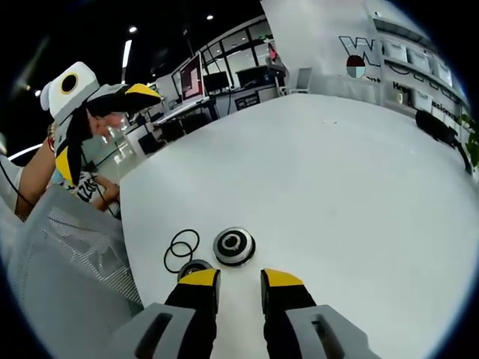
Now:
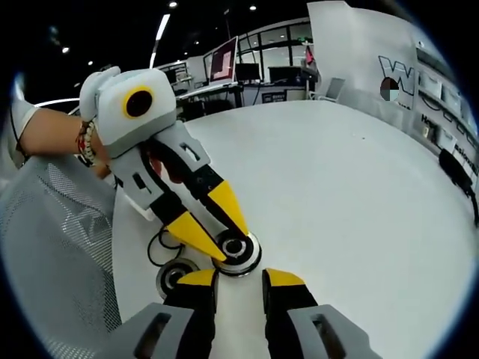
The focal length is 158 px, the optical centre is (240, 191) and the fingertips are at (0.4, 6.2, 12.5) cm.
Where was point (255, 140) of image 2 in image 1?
[236, 149]
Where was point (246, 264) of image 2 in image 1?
[242, 254]
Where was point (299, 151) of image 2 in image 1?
[277, 149]
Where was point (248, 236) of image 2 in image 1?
[241, 231]
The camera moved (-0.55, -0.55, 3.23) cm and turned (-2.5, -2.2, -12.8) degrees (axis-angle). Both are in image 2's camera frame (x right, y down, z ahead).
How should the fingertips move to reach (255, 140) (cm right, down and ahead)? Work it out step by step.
Same point in image 1: (236, 149)
Lens distortion: small
Corrected for the turn = (236, 149) rotated by (2.5, 2.2, 12.8) degrees = (252, 142)
Parallax in x = 252 - 255 = -3 px, too small to triangulate
Depth by eye: about 32.3 cm
Right of the camera: about 3.1 cm
Down from the camera: about -10.7 cm
From the fingertips = (right, down, depth) - fingertips = (3.1, -10.7, 32.3) - (0.4, 6.2, 12.5) = (2.7, -16.9, 19.8) cm
Between the fingers? no
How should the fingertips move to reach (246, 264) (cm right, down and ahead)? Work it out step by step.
Same point in image 1: (242, 254)
Lens distortion: too large to triangulate
Depth by eye: about 11.6 cm
Right of the camera: about 0.4 cm
Down from the camera: about 5.8 cm
From the fingertips = (right, down, depth) - fingertips = (0.4, 5.8, 11.6) - (0.4, 6.2, 12.5) = (0.0, -0.4, -0.9) cm
Between the fingers? yes
